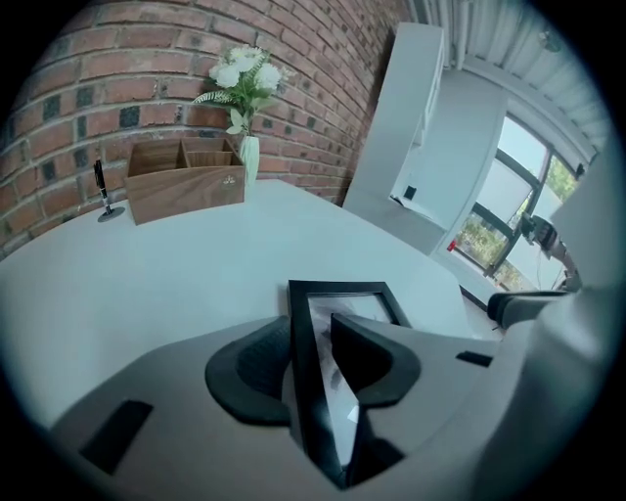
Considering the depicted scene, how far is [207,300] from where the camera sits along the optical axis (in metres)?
0.11

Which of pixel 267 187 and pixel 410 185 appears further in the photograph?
pixel 410 185

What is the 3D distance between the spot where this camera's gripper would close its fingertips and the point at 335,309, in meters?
0.03

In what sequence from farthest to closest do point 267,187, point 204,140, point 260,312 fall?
point 267,187 > point 204,140 > point 260,312

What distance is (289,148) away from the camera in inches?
18.00

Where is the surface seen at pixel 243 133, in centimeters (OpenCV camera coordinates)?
(-15.7, -26.3, 27.5)

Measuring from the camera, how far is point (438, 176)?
3.915 feet

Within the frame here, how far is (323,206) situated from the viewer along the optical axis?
14.26 inches

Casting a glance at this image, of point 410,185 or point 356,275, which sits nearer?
point 356,275

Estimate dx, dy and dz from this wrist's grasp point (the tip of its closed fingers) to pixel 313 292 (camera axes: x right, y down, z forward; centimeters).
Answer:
(-0.6, -1.4, 1.6)

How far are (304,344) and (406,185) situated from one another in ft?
5.38

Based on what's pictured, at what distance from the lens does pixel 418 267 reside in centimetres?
24.1

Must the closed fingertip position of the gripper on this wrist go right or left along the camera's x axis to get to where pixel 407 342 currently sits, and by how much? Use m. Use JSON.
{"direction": "right", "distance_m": 0.040}

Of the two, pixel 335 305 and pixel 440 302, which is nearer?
pixel 335 305

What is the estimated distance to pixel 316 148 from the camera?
0.55 metres

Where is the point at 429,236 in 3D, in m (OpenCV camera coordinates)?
(0.629, -0.056, 0.658)

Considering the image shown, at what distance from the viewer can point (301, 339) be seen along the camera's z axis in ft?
0.34

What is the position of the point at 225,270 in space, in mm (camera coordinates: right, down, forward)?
(-87, 24, 136)

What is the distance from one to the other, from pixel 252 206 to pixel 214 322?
22.0 centimetres

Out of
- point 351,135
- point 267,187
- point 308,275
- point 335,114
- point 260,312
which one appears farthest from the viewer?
point 351,135

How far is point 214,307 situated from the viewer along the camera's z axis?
10.4cm

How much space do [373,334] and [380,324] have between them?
16mm

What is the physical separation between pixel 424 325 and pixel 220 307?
215 mm

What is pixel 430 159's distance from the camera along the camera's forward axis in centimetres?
118.6

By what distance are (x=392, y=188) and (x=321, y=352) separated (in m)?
0.83

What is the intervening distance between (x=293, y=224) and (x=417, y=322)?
0.741 ft

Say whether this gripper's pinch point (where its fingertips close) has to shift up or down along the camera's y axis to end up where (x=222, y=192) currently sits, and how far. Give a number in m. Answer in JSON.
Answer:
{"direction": "up", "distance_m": 0.149}
